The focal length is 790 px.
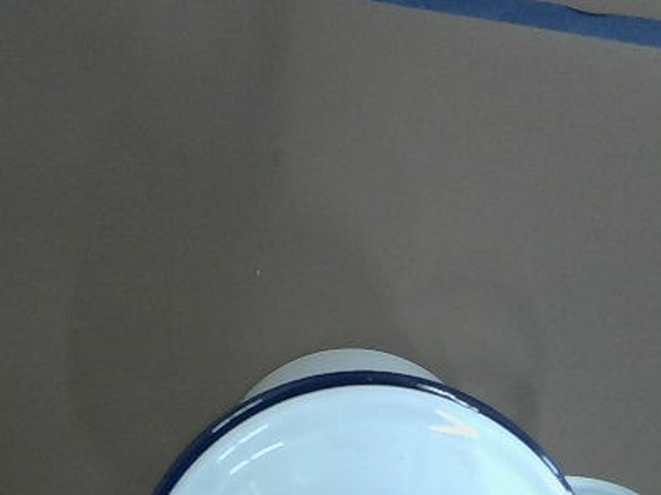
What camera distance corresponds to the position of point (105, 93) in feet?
0.92

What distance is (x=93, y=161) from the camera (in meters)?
0.28

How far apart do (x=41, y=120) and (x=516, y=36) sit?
17.2 centimetres

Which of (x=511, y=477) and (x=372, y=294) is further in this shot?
(x=372, y=294)

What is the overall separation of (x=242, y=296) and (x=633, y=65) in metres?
0.16

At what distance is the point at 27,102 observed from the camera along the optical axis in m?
0.28

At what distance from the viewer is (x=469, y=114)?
280 millimetres

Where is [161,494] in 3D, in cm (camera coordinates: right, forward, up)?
(-3.9, 18.0, -5.6)

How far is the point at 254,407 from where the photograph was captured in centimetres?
16.9

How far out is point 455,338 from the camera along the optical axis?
28.0cm

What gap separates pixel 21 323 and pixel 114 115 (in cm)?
8.1

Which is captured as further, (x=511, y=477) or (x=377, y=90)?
(x=377, y=90)

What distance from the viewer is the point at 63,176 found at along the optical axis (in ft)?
0.92

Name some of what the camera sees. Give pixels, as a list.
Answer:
- cup (310, 379)

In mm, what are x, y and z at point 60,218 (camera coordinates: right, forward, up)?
(-97, 280, 10)

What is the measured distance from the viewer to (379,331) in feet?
0.92
